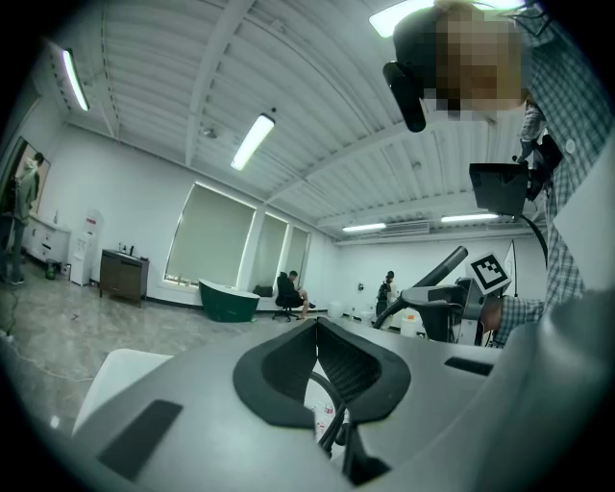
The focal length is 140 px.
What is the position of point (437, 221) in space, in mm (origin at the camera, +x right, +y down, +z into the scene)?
(3405, -637, 3202)

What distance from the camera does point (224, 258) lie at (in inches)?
123.81

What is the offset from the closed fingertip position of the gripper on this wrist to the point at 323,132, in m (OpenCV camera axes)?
(0.152, -1.651, 1.643)

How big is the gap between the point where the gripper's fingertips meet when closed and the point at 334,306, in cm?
475.6

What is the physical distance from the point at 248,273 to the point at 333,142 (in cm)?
337.1

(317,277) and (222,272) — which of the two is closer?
(222,272)

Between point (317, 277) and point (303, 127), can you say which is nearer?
point (303, 127)

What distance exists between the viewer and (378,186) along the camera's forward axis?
2670mm

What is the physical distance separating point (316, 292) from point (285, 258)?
1.622 meters

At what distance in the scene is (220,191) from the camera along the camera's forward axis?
308.0 cm

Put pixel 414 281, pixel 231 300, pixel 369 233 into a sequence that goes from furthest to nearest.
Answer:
pixel 369 233 → pixel 414 281 → pixel 231 300

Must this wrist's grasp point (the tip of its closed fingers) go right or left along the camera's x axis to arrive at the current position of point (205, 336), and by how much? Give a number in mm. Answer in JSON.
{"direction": "left", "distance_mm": 1588}

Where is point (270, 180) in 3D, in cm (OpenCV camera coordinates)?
(-92.3, -144.5, 301.7)

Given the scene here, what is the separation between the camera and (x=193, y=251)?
106.07 inches

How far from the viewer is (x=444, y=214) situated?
2.837 m

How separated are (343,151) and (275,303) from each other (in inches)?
139.88

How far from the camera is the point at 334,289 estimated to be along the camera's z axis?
5.280 metres

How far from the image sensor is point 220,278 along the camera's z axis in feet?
10.020

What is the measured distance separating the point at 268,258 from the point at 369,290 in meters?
3.290

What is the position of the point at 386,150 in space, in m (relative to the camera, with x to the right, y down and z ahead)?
(1.134, -1.439, 1.840)

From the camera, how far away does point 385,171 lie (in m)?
2.239

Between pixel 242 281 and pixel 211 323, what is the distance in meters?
1.334

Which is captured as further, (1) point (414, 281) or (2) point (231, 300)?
(1) point (414, 281)

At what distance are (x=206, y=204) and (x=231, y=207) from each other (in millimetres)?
603

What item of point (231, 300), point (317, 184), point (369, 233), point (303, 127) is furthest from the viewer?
point (369, 233)

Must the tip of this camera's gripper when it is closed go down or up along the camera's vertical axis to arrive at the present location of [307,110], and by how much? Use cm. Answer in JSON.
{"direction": "up", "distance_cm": 175.6}

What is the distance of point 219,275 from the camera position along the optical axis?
9.984ft
